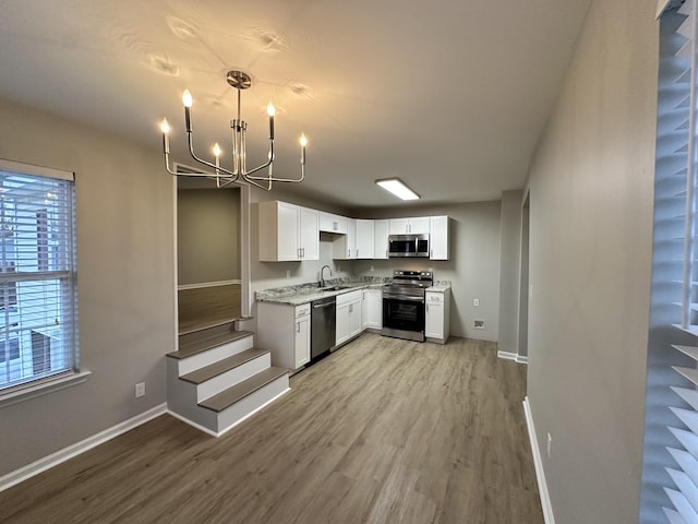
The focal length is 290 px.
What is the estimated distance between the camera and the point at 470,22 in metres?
1.21

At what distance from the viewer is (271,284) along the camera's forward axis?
421cm

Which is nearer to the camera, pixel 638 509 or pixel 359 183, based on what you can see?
pixel 638 509

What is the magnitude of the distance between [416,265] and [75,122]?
511 cm

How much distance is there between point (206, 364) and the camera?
9.99 feet

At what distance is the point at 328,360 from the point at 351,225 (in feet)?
8.64

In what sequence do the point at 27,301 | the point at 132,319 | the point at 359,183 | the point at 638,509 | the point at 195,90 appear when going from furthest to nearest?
1. the point at 359,183
2. the point at 132,319
3. the point at 27,301
4. the point at 195,90
5. the point at 638,509

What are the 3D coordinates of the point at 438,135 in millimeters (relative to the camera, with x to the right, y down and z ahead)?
(731, -1024, 2346)

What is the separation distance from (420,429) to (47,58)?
3.52 meters

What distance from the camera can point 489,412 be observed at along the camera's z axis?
2.87 m

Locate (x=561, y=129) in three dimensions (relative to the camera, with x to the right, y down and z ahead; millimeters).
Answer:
(1180, -737, 1606)

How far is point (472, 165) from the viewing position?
311 cm

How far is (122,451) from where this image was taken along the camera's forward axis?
229 centimetres

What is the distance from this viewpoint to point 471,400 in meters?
3.10

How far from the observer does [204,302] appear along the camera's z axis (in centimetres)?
470

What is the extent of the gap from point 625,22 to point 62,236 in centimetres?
333

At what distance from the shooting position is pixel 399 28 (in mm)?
1253

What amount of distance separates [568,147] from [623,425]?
1239 millimetres

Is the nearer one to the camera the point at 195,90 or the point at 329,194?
the point at 195,90

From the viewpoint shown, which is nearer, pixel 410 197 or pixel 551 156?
pixel 551 156

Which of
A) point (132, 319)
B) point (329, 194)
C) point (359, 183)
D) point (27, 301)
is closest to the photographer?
point (27, 301)

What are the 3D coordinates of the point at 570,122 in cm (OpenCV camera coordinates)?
(107, -67, 140)

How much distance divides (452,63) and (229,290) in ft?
15.9
